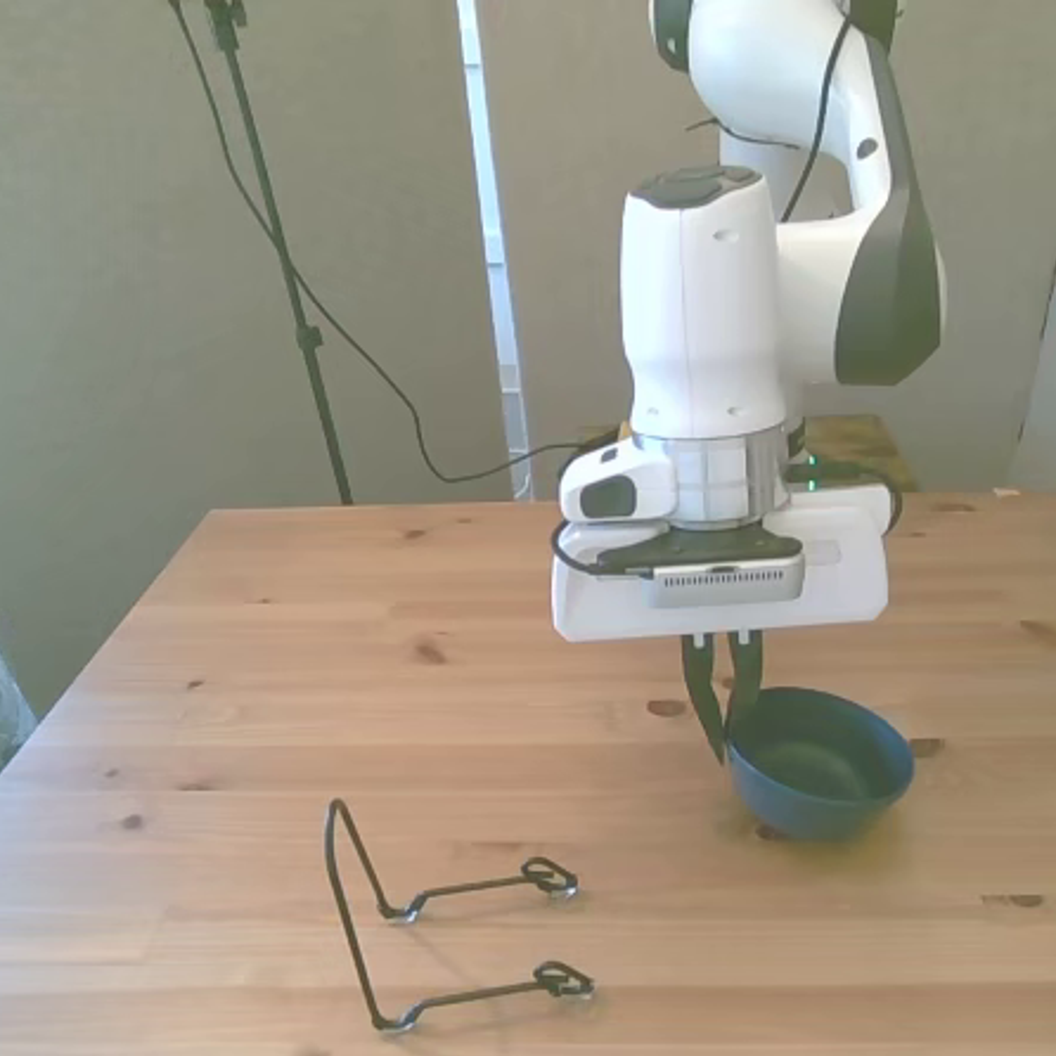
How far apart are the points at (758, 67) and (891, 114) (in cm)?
10.3
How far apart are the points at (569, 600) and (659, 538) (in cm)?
6.5
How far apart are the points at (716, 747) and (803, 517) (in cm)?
16.0
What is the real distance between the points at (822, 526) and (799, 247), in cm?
15.8
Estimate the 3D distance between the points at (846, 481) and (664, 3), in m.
0.490
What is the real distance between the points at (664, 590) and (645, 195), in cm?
21.3
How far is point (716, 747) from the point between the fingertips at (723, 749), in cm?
1.5
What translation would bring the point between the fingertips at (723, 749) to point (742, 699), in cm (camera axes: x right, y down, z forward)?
0.9, -3.6, -2.6
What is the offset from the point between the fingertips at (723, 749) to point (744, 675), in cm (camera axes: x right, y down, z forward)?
1.0, -5.1, -3.2
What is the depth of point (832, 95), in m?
0.594
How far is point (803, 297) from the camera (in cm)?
52.0
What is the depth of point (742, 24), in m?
0.610
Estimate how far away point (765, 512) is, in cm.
52.0
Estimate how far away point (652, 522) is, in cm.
51.4
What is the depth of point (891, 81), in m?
0.585
